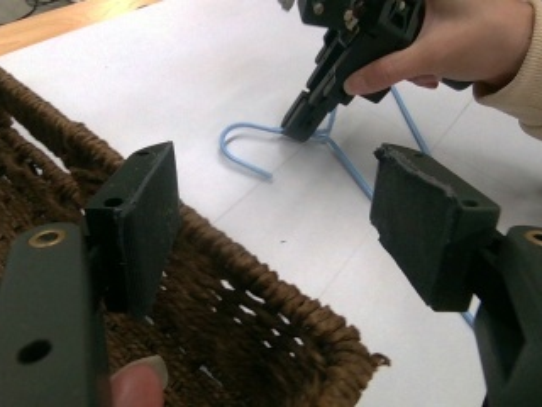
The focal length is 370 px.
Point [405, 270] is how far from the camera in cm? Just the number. 10.0
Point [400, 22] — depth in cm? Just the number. 23.5
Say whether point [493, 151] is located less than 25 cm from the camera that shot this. no
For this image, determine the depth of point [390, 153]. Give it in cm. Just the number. 10.9
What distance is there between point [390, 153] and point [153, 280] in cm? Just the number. 7.5
